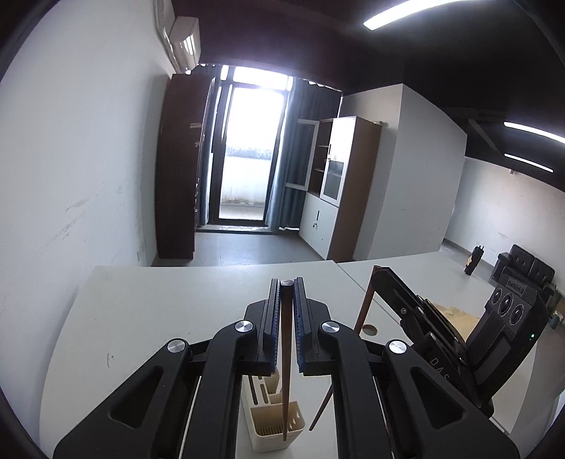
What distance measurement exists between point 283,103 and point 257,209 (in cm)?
169.4

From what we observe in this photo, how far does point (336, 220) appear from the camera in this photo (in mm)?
2386

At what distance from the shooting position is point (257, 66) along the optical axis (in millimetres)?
2200

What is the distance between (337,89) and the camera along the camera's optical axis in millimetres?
2683

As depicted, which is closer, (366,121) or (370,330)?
(370,330)

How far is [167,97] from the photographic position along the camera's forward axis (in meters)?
1.476

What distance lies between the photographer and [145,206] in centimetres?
154.9

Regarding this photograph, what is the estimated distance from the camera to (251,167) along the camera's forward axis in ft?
10.083

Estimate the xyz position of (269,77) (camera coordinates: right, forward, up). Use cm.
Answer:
(-24.7, 256.7, 228.8)

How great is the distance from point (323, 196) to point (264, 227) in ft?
3.722

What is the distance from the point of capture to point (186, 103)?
155.9 cm

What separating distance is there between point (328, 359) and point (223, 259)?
2385 mm

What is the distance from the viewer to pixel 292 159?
2.982 m

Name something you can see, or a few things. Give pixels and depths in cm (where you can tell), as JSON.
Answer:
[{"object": "brown chopstick", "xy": [286, 371]}, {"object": "cream slotted utensil holder", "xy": [263, 429]}, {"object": "dark wardrobe", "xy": [176, 170], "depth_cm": 179.3}, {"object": "white table", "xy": [147, 318], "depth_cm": 51.8}, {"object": "bookcase", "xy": [338, 183], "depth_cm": 232.3}, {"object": "black sofa", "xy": [525, 265]}]

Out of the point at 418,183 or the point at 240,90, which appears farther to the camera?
the point at 240,90

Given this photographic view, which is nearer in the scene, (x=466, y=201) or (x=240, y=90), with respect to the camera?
(x=240, y=90)

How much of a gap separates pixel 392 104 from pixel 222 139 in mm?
2241

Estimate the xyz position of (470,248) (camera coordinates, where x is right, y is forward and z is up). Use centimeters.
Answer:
(396.5, 339.1, -32.3)
